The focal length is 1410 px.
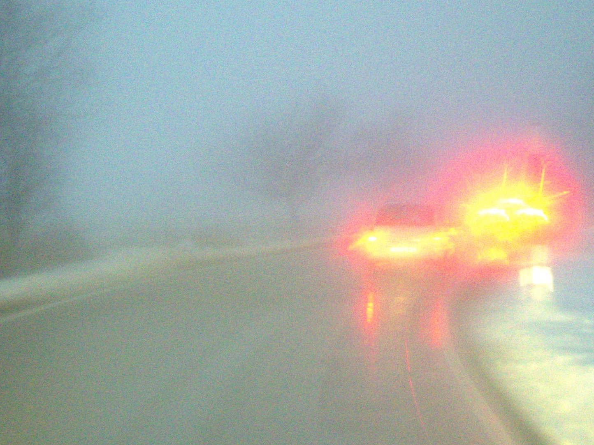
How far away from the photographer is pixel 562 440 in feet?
29.9

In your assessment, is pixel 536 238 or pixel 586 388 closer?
pixel 586 388

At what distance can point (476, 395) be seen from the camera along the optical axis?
10990 mm

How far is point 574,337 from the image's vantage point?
13.4 metres

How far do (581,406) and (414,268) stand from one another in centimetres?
1682

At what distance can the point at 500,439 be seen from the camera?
897 cm

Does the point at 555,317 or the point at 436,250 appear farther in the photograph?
the point at 436,250

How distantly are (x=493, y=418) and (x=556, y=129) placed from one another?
6212 millimetres

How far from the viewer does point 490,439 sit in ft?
29.4

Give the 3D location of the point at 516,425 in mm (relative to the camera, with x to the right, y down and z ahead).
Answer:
(1489, 1371, 9585)

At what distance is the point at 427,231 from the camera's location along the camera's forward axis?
1049 inches

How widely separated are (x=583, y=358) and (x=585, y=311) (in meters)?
5.04

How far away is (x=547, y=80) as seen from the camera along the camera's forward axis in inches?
611

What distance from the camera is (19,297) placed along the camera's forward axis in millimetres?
19026

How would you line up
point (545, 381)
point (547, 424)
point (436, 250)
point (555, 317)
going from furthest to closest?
point (436, 250)
point (555, 317)
point (545, 381)
point (547, 424)

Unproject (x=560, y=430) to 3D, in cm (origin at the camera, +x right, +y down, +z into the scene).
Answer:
(176, 138, 947)

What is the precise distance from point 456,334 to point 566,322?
134 centimetres

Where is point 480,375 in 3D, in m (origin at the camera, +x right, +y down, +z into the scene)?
(1.58, 1.31, 12.17)

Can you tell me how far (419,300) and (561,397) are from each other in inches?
631

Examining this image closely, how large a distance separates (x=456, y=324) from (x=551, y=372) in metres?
5.10

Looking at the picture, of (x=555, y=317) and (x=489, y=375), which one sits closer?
(x=489, y=375)

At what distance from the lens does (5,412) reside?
9.67 metres

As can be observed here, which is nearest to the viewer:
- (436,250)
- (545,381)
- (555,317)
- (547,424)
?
(547,424)
